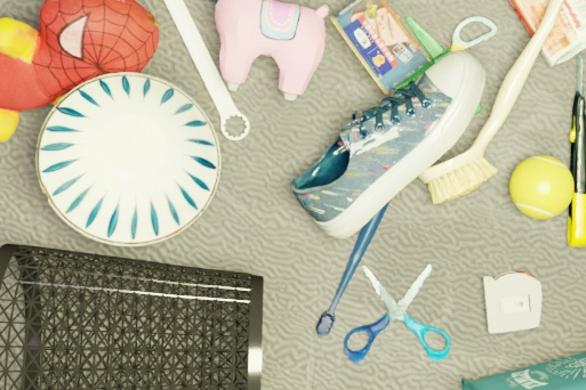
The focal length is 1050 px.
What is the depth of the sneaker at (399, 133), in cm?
104.1
